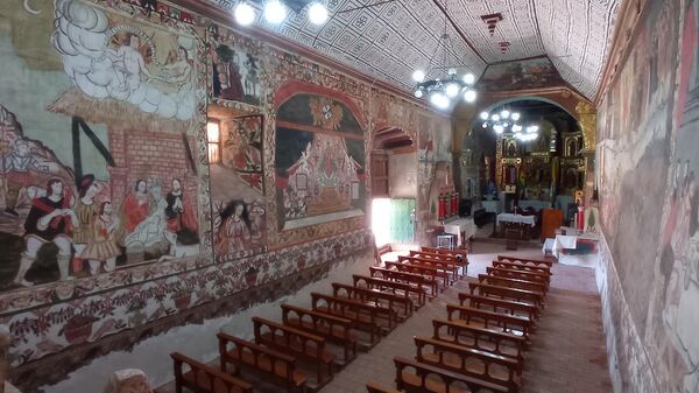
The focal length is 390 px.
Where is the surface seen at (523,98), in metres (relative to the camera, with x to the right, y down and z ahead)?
(7.45, -4.18, 16.59)

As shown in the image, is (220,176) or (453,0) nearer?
(220,176)

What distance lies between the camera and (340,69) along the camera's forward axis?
9688mm

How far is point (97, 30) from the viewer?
4.99m

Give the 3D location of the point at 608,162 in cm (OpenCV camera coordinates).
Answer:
(603, -79, 903)

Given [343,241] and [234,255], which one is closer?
[234,255]

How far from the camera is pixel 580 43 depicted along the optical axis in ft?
30.8

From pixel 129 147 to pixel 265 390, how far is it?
396cm

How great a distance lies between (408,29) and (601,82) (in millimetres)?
5935

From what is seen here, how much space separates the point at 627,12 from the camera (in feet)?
20.1

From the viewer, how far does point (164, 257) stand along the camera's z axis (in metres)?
5.80

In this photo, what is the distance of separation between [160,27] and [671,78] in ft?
20.1

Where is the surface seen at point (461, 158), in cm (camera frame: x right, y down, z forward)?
(523, -179, 1805)

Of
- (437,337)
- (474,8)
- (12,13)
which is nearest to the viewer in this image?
(12,13)

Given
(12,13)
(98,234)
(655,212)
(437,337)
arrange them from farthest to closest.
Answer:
1. (437,337)
2. (98,234)
3. (12,13)
4. (655,212)

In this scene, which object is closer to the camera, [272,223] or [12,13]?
[12,13]

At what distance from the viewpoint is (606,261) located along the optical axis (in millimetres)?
8289

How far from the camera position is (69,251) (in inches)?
188

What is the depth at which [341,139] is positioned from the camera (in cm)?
1002

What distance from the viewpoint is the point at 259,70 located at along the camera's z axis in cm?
736

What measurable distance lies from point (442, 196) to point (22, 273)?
1396 cm

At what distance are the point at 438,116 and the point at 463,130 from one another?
6.79 feet

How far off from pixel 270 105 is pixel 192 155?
211 cm
